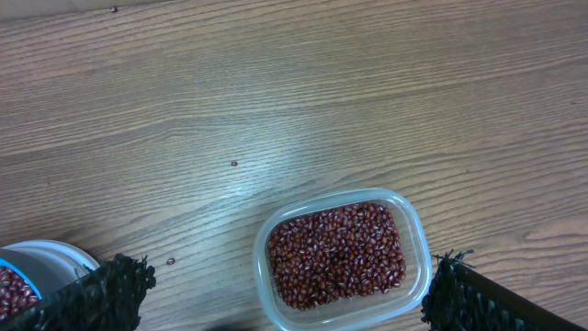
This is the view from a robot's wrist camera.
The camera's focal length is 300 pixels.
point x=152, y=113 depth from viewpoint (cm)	34.1
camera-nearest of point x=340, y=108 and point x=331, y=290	point x=331, y=290
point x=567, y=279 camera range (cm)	35.7
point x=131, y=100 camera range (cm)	34.1
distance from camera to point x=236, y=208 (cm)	33.4
